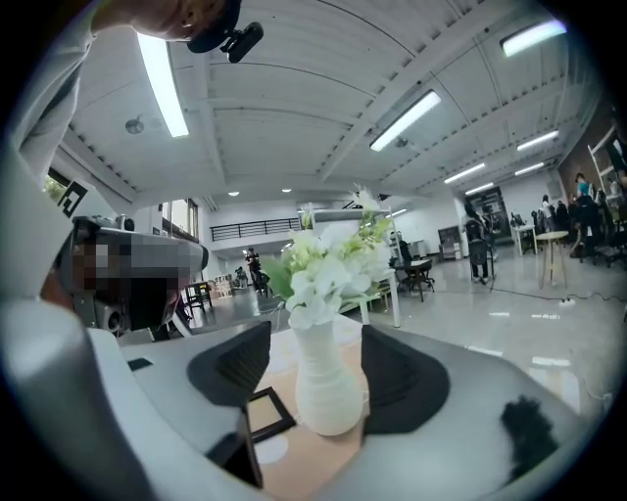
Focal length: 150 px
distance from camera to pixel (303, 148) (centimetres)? 221.3
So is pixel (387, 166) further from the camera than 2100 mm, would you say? yes
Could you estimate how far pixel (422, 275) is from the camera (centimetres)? 268.7
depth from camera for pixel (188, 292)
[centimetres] 318.6
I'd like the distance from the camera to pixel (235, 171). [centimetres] 237.4
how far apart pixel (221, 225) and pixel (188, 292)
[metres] 2.795
